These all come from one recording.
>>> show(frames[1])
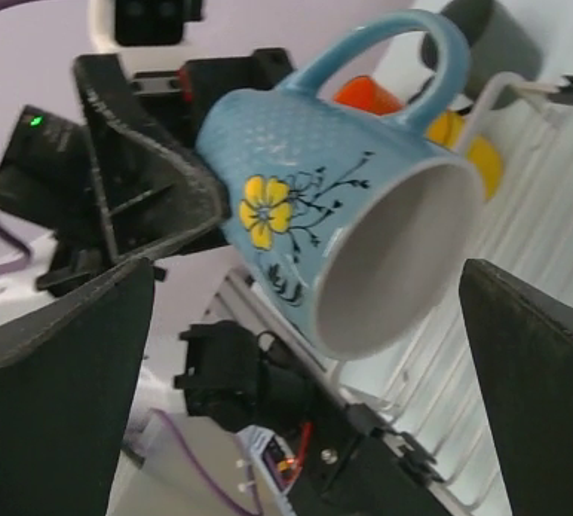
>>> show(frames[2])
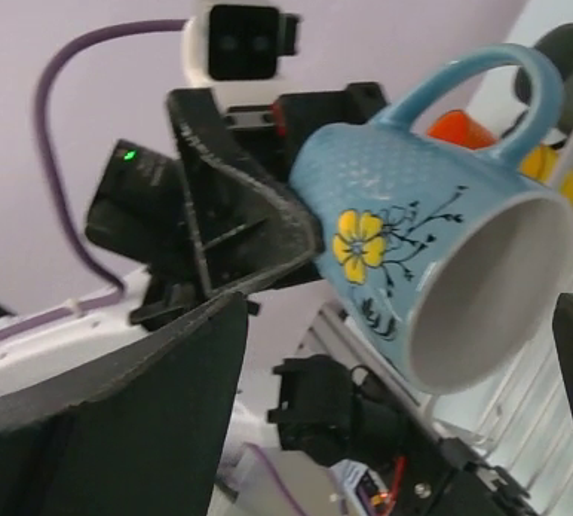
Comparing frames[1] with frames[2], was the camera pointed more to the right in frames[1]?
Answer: Yes.
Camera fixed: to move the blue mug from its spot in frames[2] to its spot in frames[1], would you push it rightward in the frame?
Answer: No.
